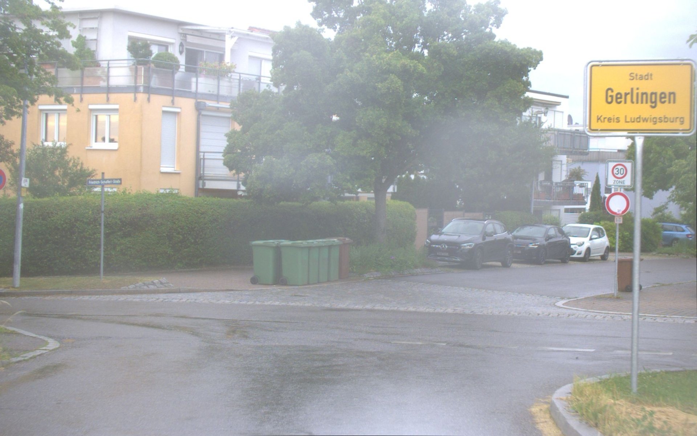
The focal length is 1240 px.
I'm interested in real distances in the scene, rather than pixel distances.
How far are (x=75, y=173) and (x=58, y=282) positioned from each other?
875 centimetres

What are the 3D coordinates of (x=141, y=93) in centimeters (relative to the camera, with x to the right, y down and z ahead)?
(-672, -391, 4084)

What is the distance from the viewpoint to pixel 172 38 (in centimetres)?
4584

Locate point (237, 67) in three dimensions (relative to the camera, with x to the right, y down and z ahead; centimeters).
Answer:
(-393, -528, 4520)

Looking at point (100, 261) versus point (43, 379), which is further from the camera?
point (100, 261)

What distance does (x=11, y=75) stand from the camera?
64.5 ft

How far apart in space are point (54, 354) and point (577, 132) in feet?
23.6

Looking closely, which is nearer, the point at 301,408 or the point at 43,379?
the point at 301,408

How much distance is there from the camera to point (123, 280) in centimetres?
2947

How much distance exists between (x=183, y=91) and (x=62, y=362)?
94.3 ft

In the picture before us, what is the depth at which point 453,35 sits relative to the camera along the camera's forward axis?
3456 cm

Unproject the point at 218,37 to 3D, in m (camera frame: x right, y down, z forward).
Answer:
(-4.85, -6.65, 47.35)

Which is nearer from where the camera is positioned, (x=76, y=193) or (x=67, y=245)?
(x=67, y=245)

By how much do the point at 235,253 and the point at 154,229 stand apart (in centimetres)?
238

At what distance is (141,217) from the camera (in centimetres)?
3445

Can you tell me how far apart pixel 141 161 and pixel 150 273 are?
7089mm

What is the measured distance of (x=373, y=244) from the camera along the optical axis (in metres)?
40.4

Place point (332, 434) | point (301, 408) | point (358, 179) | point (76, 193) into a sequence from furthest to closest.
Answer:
1. point (76, 193)
2. point (358, 179)
3. point (301, 408)
4. point (332, 434)

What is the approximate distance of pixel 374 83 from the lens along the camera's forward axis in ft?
107

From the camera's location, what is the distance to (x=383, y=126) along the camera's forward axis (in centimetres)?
3193

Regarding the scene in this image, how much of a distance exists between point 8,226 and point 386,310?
1512 centimetres

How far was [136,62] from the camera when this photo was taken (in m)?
44.3

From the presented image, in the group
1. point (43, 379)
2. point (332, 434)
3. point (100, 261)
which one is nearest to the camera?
point (332, 434)
